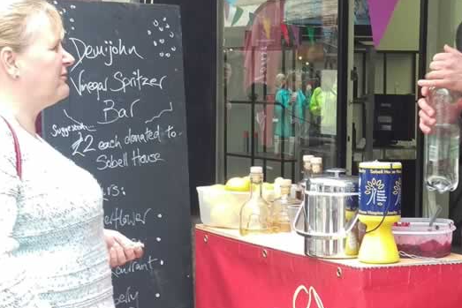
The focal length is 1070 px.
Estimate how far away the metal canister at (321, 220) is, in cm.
255.1
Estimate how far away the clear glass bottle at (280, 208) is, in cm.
309.4
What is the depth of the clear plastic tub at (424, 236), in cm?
256.8
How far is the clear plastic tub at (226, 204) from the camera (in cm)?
320.1
